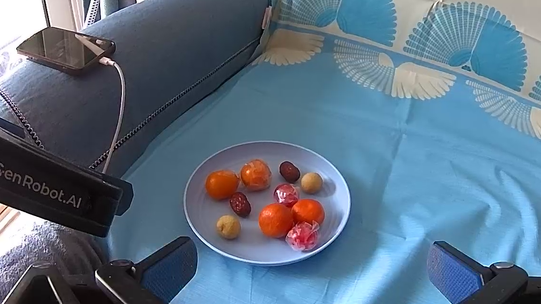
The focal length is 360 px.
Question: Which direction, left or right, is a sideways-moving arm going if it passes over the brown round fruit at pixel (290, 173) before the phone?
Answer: Left

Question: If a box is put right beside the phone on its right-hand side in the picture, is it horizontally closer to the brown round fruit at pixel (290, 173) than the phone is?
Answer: Yes

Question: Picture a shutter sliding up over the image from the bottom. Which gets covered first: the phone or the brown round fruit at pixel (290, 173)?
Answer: The brown round fruit

